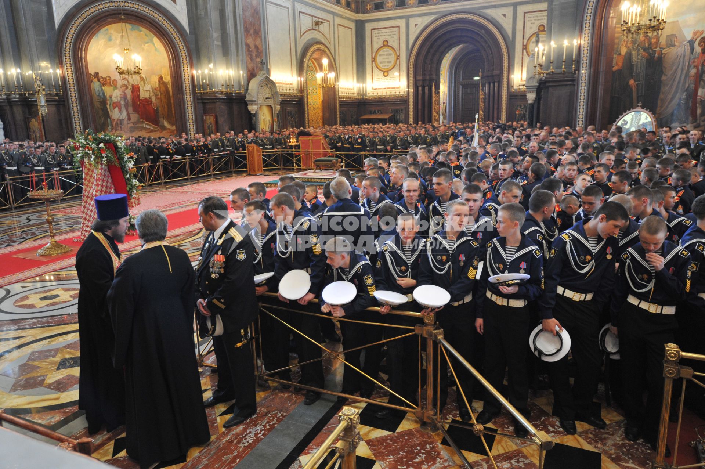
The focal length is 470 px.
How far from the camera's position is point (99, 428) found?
3.85 metres

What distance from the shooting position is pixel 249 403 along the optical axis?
3934 millimetres

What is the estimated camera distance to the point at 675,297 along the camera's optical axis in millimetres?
3352

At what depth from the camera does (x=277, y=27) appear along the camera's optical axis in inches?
997

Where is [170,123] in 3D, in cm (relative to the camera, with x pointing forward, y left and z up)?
(2216, 859, 523)

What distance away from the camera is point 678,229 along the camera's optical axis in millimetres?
4438

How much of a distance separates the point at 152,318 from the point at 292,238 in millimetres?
1508

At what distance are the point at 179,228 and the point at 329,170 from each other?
9817 millimetres

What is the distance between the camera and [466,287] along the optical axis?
3783 mm

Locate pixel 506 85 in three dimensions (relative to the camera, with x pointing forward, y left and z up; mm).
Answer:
(28891, -9482, 9176)

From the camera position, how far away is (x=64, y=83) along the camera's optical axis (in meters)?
18.3

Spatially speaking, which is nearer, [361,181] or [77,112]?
[361,181]

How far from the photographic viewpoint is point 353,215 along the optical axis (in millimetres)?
5484

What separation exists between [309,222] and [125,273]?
5.80 ft

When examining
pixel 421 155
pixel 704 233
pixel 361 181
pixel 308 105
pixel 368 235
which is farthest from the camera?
pixel 308 105

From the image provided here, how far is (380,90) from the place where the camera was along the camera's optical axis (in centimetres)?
3294

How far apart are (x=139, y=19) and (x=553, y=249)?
70.7 feet

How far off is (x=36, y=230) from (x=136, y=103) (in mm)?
11975

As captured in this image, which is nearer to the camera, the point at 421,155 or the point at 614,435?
the point at 614,435

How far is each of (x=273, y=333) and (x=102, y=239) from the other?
5.96ft

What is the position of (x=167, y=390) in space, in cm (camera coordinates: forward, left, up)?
(334, 131, -111)

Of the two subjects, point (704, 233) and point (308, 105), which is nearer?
point (704, 233)

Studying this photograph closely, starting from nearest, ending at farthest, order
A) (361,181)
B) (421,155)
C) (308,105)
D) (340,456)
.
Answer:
(340,456), (361,181), (421,155), (308,105)
